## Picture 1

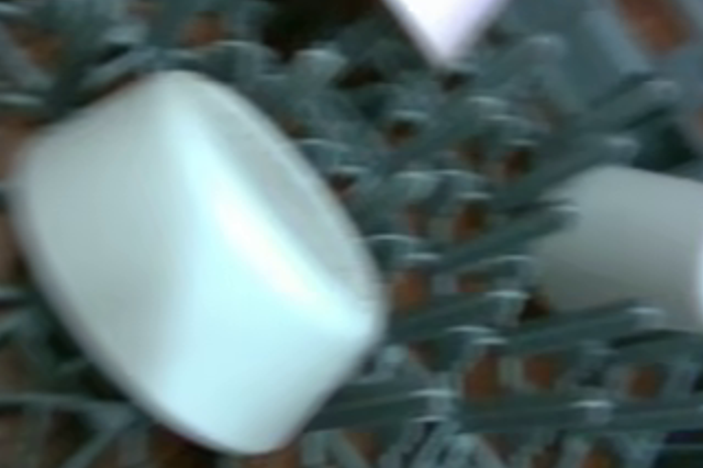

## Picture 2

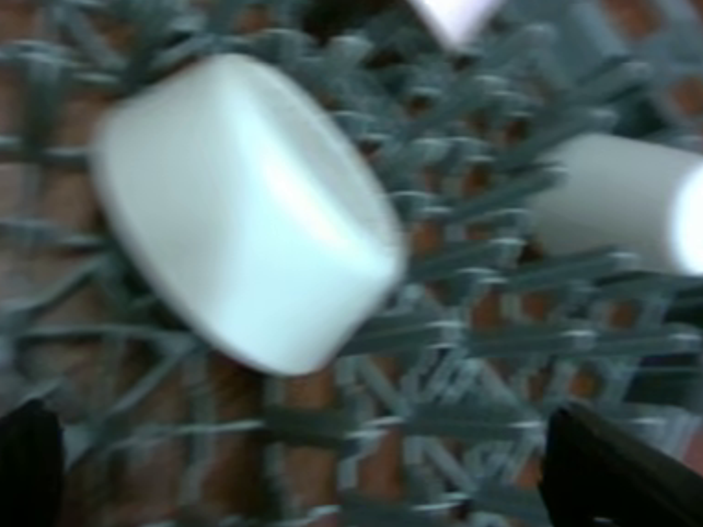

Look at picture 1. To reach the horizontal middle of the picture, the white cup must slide right.
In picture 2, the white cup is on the left.
